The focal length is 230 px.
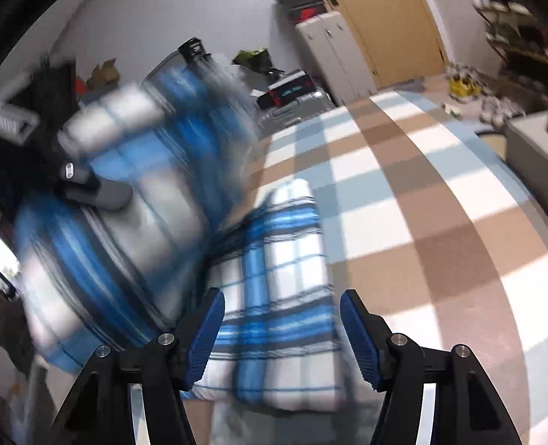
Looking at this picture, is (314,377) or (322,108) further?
(322,108)

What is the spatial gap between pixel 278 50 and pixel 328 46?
58.1cm

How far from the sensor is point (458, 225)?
154 mm

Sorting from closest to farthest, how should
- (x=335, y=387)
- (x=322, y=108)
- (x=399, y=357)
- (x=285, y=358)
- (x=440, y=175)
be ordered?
(x=399, y=357)
(x=335, y=387)
(x=285, y=358)
(x=440, y=175)
(x=322, y=108)

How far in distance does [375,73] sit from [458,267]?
6.303ft

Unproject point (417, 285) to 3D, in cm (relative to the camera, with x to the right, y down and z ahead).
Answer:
(10.8, 4.6, 14.5)

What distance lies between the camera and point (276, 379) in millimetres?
134

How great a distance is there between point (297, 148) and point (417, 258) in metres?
0.32

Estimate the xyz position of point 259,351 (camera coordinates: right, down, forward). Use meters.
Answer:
(-0.012, 0.098, 0.156)

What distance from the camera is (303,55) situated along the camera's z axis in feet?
4.71

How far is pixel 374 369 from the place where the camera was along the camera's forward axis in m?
0.06

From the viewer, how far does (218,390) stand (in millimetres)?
146

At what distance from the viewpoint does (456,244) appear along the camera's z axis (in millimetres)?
145

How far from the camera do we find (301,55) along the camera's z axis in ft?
4.71

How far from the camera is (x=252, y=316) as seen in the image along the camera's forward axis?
7.16 inches

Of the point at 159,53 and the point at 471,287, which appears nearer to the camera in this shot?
the point at 471,287

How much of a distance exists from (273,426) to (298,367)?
0.06 meters

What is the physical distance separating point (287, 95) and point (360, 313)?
1284mm

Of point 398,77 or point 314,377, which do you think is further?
point 398,77

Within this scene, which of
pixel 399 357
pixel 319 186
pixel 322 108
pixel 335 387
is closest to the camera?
pixel 399 357

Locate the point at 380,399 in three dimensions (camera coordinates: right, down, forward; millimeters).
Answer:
(67, 113, 104)

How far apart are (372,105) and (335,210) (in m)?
0.32

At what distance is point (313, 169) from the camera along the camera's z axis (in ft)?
1.09
